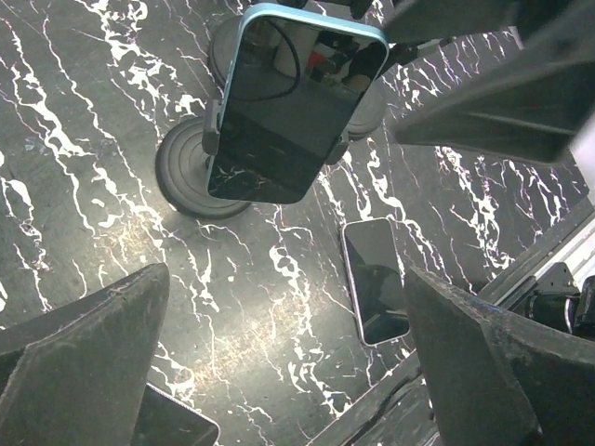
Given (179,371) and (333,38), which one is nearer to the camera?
(333,38)

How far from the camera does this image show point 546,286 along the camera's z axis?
2.020 ft

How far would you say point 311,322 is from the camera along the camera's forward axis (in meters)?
0.45

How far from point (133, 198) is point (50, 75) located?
141 millimetres

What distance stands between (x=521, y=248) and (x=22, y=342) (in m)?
0.67

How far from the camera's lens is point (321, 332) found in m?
0.46

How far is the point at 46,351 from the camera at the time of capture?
74mm

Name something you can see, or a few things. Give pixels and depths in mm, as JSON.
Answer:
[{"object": "phone", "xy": [298, 103], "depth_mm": 214}]

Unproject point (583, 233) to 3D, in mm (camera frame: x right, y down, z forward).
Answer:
(483, 18, 682)

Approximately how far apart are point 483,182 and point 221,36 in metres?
0.42

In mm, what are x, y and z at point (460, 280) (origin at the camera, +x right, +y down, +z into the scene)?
(223, 78, 554)

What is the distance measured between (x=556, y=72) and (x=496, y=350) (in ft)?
0.44

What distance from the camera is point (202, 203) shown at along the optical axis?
0.41m

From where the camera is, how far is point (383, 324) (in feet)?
1.59

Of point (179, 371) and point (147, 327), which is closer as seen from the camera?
point (147, 327)

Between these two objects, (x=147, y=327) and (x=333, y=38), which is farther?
(x=333, y=38)

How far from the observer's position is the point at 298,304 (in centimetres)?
45.1

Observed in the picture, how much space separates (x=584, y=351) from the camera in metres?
0.07
